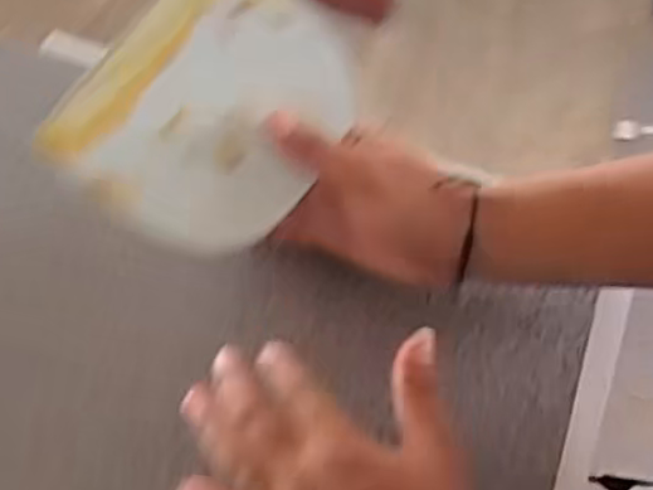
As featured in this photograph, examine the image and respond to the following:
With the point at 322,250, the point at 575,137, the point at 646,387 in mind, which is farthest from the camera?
the point at 646,387

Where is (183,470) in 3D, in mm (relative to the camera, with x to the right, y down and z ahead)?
(-74, 116, 445)

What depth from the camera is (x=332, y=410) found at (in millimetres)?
395

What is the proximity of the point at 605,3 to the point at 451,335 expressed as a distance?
1.240 ft

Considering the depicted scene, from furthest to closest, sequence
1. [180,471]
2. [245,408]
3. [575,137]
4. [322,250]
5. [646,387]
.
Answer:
[646,387] > [575,137] > [322,250] > [180,471] > [245,408]

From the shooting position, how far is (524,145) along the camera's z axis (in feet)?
2.134

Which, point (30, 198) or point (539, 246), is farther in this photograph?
point (30, 198)

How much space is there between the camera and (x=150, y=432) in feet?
1.486

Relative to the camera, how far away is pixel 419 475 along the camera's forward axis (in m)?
0.374

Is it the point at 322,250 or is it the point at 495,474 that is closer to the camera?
the point at 495,474

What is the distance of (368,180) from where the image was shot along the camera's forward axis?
1.418 ft

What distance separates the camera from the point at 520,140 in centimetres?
65.1

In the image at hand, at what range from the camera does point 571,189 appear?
0.436 m

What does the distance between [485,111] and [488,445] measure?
0.282 metres

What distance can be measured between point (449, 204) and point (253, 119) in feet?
0.361

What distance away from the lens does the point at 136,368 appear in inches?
18.43

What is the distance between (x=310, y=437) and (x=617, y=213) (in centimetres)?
18.9

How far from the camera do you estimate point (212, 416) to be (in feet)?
1.366

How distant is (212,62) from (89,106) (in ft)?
0.216

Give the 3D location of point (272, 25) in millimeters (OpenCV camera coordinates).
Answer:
(-28, -115, 457)

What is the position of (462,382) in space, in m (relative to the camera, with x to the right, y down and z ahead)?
(0.074, 0.074, 0.473)

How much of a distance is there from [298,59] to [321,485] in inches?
8.78

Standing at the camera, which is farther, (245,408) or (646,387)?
(646,387)
